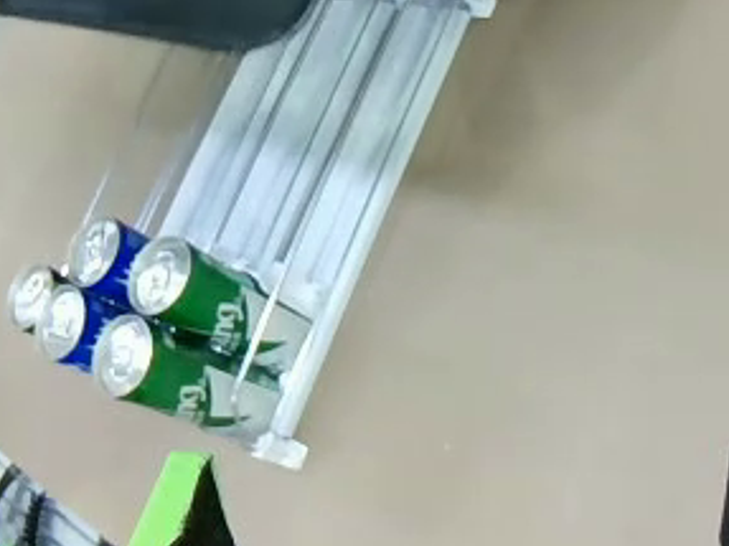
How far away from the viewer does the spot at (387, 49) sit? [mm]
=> Approximately 714 mm.
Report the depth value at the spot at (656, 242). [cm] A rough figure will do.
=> Approximately 54 cm.
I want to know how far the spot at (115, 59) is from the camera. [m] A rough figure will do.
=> Approximately 0.93 m.
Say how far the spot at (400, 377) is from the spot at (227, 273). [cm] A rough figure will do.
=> Approximately 13 cm.
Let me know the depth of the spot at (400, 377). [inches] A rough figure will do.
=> Approximately 24 in.
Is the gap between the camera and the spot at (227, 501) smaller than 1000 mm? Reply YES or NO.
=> YES.
